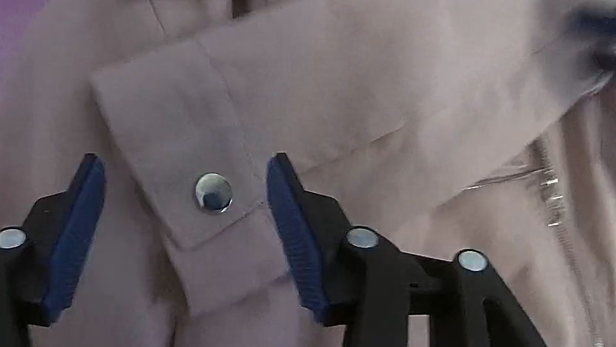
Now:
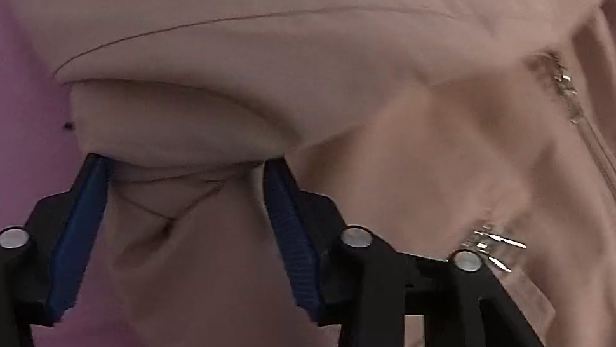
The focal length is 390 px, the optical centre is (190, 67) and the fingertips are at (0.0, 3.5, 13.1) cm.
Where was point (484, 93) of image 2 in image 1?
[478, 216]
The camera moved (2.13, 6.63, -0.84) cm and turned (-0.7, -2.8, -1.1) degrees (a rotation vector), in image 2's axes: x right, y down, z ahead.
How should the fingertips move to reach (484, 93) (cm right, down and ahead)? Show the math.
In image 1: (478, 216)
Lens distortion: too large to triangulate
Estimated depth: about 15.1 cm
Right of the camera: about 14.5 cm
Down from the camera: about 1.3 cm
From the fingertips = (right, down, depth) - fingertips = (14.5, 1.3, 15.1) - (0.0, 3.5, 13.1) = (14.5, -2.2, 2.0) cm
Is that point where the fingertips would close? no
